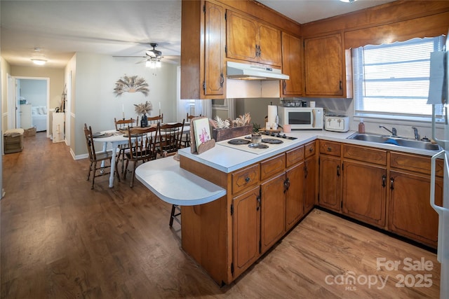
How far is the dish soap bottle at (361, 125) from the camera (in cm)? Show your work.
Endpoints: (361, 118), (361, 133)
Physical size ~ 18.9 cm
Apparent size = 133 - 118 = 15 px
Focal length ~ 220 px
Depth = focal length * physical size / apparent size = 220 * 18.9 / 15 = 277.2 cm
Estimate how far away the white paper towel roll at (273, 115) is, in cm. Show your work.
Endpoints: (272, 104), (273, 122)
Physical size ~ 23.9 cm
Apparent size = sqrt((273 - 272)**2 + (122 - 104)**2) = 18 px
Depth = focal length * physical size / apparent size = 220 * 23.9 / 18 = 292.1 cm
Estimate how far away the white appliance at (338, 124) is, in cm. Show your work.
Endpoints: (324, 123), (349, 124)
Physical size ~ 33.0 cm
Apparent size = sqrt((349 - 324)**2 + (124 - 123)**2) = 25 px
Depth = focal length * physical size / apparent size = 220 * 33.0 / 25 = 290.4 cm
